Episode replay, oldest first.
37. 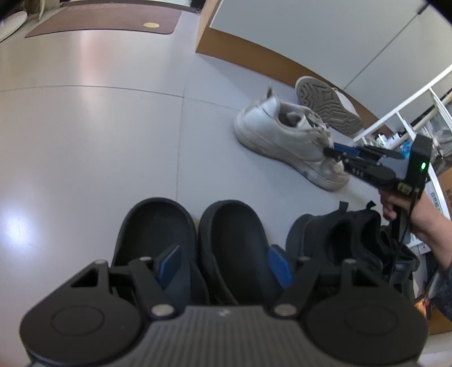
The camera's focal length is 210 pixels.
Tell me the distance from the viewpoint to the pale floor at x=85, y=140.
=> 26 cm.
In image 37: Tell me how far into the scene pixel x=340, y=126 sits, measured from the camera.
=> 58 cm.
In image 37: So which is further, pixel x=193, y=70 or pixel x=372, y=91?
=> Pixel x=372, y=91.
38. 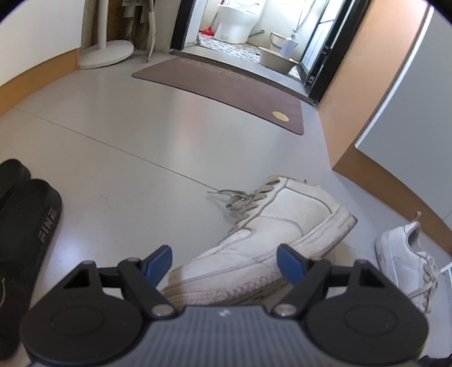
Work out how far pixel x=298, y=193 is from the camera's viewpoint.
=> 25 cm.
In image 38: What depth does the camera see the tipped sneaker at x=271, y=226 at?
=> 20 cm.
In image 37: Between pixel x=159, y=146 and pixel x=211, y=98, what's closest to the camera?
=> Pixel x=159, y=146.
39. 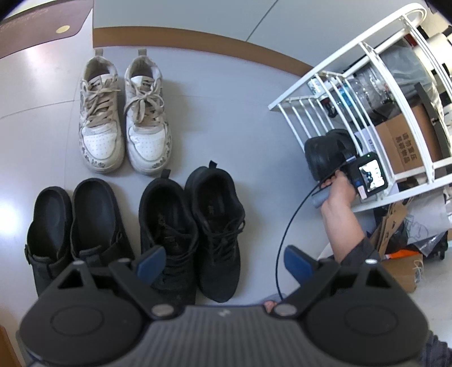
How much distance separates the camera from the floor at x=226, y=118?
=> 57 cm.
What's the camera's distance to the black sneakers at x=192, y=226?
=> 36 cm.
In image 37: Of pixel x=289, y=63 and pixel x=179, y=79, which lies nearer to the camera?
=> Pixel x=179, y=79.
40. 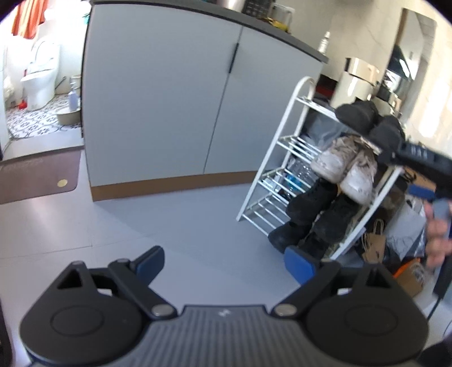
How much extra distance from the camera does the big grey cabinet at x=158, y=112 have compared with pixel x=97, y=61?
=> 22 cm.
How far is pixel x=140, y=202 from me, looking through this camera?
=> 83 cm.
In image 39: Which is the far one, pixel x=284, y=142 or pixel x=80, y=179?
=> Pixel x=284, y=142.
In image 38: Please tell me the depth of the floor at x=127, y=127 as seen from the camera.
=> 38 cm.
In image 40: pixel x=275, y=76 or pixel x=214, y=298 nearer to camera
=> Pixel x=214, y=298.
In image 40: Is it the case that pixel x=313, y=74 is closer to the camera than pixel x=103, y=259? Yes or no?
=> No.
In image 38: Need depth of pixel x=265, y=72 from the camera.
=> 89 cm.
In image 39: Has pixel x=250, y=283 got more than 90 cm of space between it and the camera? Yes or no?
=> No.
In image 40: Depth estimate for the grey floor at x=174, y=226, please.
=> 78 cm.
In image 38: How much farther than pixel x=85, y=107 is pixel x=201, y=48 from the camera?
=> 55 cm.
